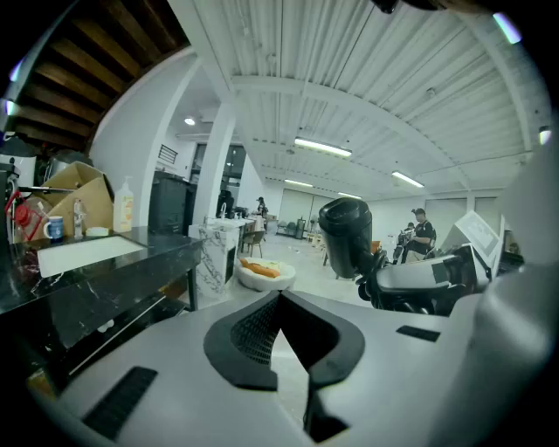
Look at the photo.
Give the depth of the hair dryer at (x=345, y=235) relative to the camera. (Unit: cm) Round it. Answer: Maybe 15 cm.
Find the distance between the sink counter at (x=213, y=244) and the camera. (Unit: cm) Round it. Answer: I'd say 129 cm.
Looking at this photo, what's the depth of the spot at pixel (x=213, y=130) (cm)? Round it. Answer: Estimated at 154 cm.
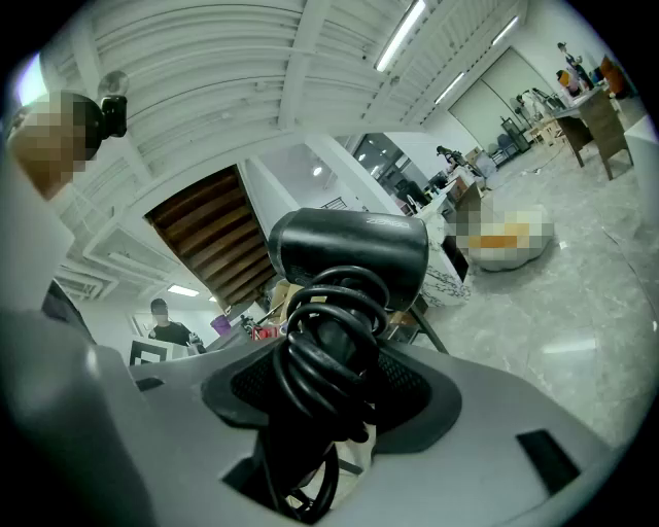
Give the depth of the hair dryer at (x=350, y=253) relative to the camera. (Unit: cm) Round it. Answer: Maybe 11 cm.
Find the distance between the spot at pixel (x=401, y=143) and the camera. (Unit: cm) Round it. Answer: I'd say 444 cm.
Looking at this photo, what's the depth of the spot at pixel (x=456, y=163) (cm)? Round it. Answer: Estimated at 271 cm.
